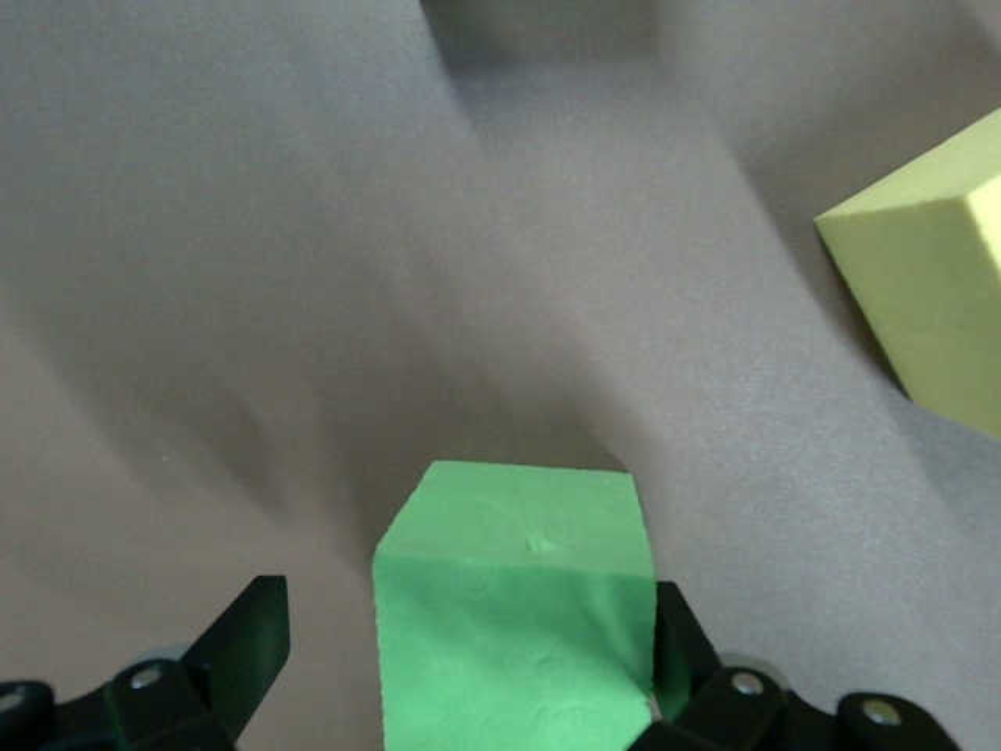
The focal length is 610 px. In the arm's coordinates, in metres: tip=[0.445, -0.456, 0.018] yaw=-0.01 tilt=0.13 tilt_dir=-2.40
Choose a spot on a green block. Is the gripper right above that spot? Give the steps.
Green block: at (516, 587)
Where the gripper would land: (467, 611)
Gap right in the picture ≈ 0.017 m
Gap up in the picture ≈ 0.029 m
Picture right, in the arm's axes = (cos(yaw), sin(yaw)) = (cos(-0.01), sin(-0.01)) = (1.000, -0.010)
Picture up, in the arm's axes = (-sin(yaw), cos(yaw)) = (0.010, 1.000)
Move = gap right · picture right + gap up · picture up = 0.017 · (1.000, -0.010) + 0.029 · (0.010, 1.000) = (0.017, 0.029) m
Goal = tip + move = (0.445, -0.456) + (0.017, 0.029) = (0.462, -0.427) m
Length of the move = √(0.017² + 0.029²) = 0.034 m
Lined up (within 0.02 m)? 0.034 ≥ 0.02, so no
